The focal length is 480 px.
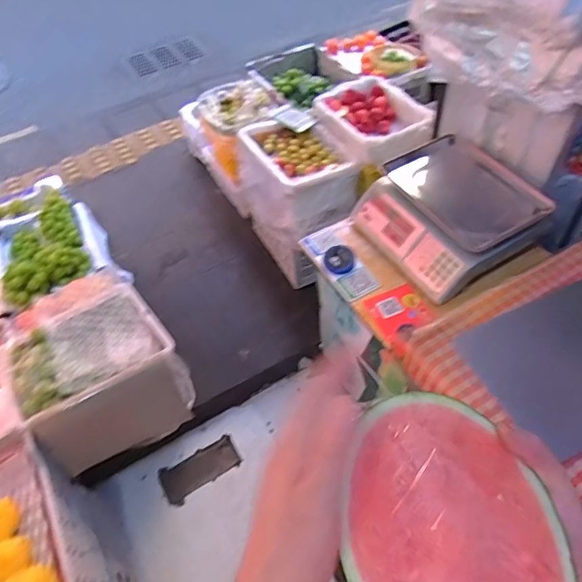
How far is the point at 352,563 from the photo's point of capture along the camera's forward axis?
0.274 m

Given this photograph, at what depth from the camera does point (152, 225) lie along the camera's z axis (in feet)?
7.437

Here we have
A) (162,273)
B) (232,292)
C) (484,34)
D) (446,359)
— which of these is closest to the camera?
(446,359)

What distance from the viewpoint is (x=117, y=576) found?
3.844 ft

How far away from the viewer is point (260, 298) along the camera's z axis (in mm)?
1784

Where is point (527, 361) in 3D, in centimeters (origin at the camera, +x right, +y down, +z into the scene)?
(48.7, 14.4, 98.6)

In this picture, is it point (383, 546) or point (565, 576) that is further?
point (565, 576)

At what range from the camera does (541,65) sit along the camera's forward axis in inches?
36.09

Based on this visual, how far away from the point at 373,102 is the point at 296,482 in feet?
5.622

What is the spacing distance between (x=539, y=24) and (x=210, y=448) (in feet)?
4.638

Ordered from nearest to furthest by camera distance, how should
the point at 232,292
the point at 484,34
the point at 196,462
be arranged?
the point at 484,34, the point at 196,462, the point at 232,292

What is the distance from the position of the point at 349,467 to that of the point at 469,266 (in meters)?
0.814

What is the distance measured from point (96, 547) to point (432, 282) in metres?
1.006

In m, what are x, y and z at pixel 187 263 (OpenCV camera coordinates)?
(-0.444, -0.118, 2.062)

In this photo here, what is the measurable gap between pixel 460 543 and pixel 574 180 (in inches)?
41.51

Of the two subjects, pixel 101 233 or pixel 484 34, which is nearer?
pixel 484 34

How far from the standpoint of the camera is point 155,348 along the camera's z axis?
120.4 centimetres

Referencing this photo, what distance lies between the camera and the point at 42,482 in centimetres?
108.2

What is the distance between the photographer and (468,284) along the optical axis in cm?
102.9

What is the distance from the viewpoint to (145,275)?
6.713 feet

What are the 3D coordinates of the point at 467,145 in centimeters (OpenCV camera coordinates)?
(43.9, -36.0, 118.7)

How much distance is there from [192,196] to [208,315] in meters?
0.799

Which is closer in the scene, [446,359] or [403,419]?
[403,419]
